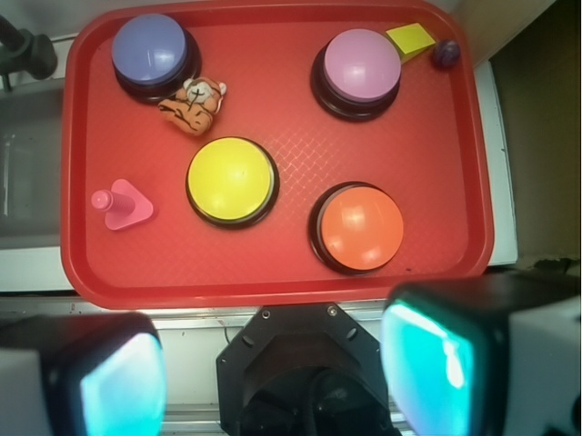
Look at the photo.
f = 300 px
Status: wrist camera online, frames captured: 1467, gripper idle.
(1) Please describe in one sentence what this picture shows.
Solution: The picture shows a red tray holding four coloured dome buttons with black bases, a small tiger toy, a pink peg on a triangular base, a yellow wedge and a small dark purple object, with parts of a gripper visible at the bottom.
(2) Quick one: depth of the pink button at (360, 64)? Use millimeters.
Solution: Approx. 271 millimetres
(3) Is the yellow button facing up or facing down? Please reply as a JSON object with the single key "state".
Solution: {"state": "facing up"}
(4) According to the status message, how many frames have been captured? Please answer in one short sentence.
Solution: The status message reports 1467 captured frames.
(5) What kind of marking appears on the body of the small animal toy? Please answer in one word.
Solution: Stripes
